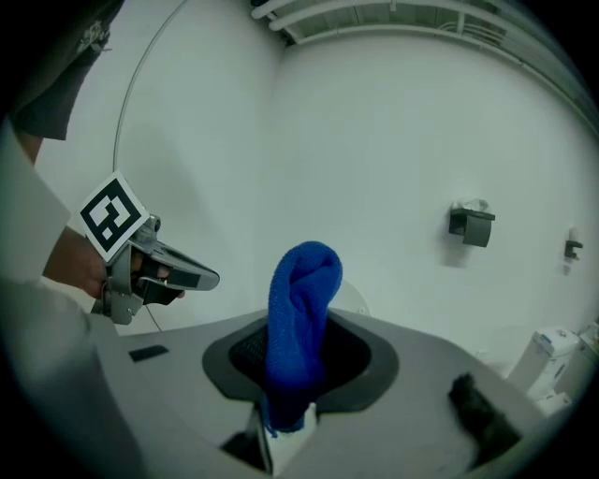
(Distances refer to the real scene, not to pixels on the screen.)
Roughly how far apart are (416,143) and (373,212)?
398mm

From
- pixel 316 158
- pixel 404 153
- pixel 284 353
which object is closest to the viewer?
pixel 284 353

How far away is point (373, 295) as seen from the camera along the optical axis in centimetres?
58.1

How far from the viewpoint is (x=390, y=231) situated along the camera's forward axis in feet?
1.80

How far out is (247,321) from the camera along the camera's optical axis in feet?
0.25

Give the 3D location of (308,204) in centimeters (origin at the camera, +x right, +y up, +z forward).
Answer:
(3.9, 17.5, 71.4)

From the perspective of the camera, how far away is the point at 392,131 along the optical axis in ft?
1.66

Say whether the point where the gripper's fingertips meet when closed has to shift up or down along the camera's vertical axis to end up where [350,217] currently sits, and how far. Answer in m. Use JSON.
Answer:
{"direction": "up", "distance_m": 0.148}

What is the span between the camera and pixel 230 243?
2.420 ft

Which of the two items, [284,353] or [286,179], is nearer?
[284,353]

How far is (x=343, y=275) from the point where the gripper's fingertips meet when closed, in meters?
0.59

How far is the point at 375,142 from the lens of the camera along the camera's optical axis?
549mm

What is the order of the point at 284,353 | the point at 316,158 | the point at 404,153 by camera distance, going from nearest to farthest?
1. the point at 284,353
2. the point at 404,153
3. the point at 316,158

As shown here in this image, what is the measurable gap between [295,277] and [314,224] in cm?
62.6

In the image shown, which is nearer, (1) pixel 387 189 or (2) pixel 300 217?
(1) pixel 387 189

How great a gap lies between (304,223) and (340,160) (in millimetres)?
363

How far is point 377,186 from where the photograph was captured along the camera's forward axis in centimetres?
56.4

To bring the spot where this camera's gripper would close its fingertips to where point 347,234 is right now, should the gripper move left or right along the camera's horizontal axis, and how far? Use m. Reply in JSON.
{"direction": "right", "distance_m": 0.223}

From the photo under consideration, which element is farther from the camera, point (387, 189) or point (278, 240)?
point (278, 240)

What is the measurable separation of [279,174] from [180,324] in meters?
0.95

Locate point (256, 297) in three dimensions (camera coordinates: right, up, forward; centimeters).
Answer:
(-29.6, -39.7, 89.2)

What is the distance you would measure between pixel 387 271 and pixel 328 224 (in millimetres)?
345

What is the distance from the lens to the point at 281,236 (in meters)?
0.79

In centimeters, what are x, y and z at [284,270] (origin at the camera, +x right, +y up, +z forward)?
(-1.0, -1.9, 8.0)

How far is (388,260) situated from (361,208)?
0.26 meters

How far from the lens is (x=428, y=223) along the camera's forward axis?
474 mm

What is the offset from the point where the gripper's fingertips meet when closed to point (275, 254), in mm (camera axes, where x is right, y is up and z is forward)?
(-140, -39, 704)
